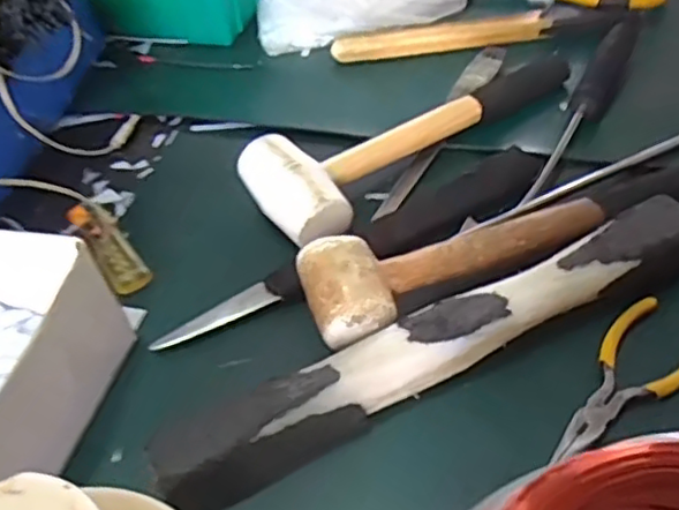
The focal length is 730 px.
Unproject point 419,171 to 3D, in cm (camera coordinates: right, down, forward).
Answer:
(5.5, -5.8, 49.8)

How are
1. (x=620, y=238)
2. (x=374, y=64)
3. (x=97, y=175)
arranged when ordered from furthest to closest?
(x=374, y=64)
(x=97, y=175)
(x=620, y=238)

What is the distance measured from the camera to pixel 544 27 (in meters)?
0.598

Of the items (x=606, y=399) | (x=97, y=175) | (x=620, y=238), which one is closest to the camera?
(x=606, y=399)

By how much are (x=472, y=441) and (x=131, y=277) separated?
0.767ft

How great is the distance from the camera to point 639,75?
1.989ft

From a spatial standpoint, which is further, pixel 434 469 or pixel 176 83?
pixel 176 83

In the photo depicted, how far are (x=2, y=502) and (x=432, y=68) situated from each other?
0.486 m

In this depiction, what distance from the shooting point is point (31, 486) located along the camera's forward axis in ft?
0.690

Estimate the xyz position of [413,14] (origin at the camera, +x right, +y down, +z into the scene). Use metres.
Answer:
(0.061, -0.198, 0.592)

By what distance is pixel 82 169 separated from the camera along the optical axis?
1.827 ft

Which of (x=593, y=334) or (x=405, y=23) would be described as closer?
(x=593, y=334)

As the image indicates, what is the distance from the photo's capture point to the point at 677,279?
41.3 centimetres

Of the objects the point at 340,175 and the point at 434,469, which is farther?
the point at 340,175

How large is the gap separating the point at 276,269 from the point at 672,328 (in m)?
0.231

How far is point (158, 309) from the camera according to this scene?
450mm

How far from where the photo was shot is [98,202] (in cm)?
53.3

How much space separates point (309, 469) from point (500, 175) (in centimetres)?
24.2

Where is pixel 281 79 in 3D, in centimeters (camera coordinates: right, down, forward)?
(-4.8, -14.9, 61.3)

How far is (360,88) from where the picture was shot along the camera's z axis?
0.604 metres

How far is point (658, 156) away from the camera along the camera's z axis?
493mm

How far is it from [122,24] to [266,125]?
0.211 m

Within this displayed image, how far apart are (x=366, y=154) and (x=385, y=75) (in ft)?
0.487
